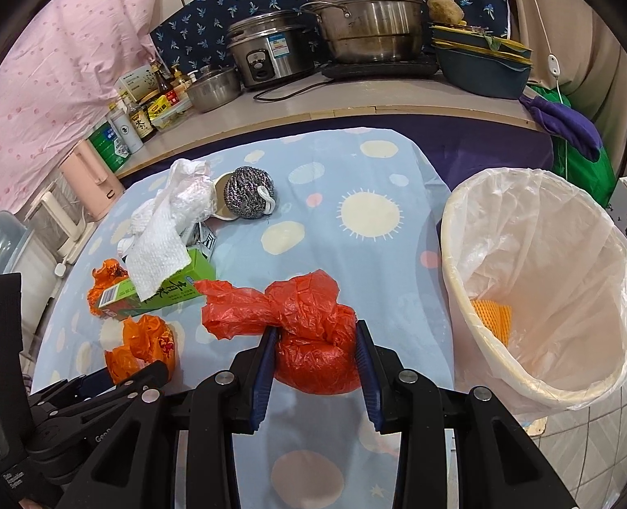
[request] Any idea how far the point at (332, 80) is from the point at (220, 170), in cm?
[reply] My estimate is 40.1 cm.
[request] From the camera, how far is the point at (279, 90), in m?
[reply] It's about 0.600 m away.
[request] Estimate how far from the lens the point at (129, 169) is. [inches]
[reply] Estimated at 23.2 in.
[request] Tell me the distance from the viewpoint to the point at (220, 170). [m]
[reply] Maybe 0.387 m.
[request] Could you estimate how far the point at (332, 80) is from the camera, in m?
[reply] The camera is 0.540 m from the point at (332, 80).
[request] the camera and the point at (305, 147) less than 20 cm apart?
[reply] No.
